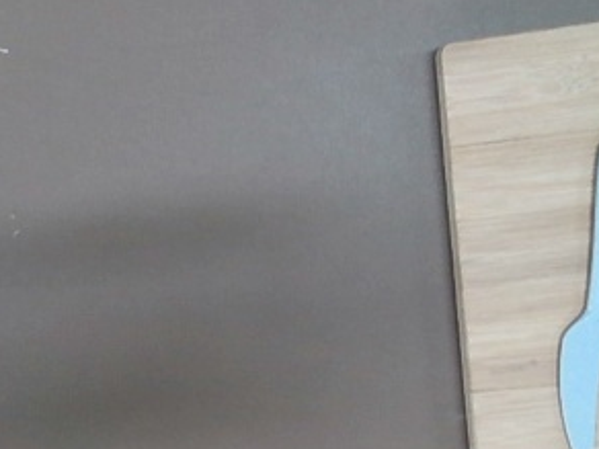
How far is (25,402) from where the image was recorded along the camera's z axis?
438 millimetres

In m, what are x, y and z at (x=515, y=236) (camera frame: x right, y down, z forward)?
(0.112, 0.007, 0.428)

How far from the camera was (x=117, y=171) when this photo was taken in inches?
16.97

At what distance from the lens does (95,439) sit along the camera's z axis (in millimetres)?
440

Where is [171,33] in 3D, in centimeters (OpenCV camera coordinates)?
(-6.8, -10.0, 42.7)

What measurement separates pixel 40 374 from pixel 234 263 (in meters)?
0.129

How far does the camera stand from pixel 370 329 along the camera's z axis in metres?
0.440

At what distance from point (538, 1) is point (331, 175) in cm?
13.7

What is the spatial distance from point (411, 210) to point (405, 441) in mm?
130

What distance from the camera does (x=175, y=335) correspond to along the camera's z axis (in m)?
0.438

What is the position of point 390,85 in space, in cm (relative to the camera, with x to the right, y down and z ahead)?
(4.7, -7.2, 43.2)

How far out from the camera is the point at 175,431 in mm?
441

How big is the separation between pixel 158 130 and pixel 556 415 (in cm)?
26.5

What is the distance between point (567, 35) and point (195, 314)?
0.787ft

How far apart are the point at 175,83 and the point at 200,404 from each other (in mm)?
178

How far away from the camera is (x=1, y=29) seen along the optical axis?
1.393 feet

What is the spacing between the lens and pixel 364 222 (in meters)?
0.436

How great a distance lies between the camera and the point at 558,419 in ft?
1.426
